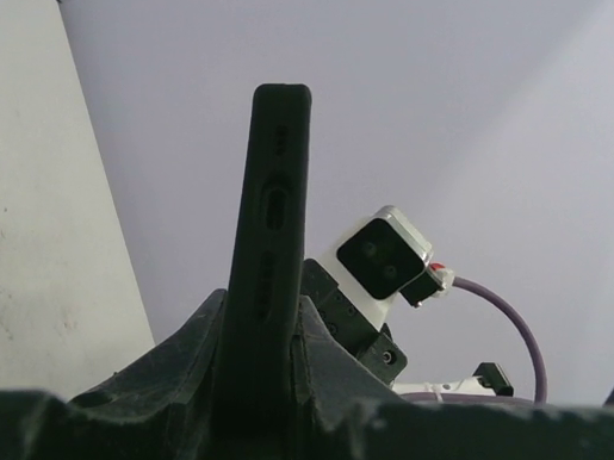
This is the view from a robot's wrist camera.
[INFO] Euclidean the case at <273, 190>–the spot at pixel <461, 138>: 82.7cm
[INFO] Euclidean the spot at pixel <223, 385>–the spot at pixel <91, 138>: 76.6cm
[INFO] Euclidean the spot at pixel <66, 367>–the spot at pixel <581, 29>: 93.2cm
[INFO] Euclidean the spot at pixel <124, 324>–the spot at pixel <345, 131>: 46.0cm
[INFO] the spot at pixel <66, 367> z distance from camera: 49.1cm
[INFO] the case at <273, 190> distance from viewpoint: 10.1cm
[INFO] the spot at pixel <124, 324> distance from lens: 67.4cm
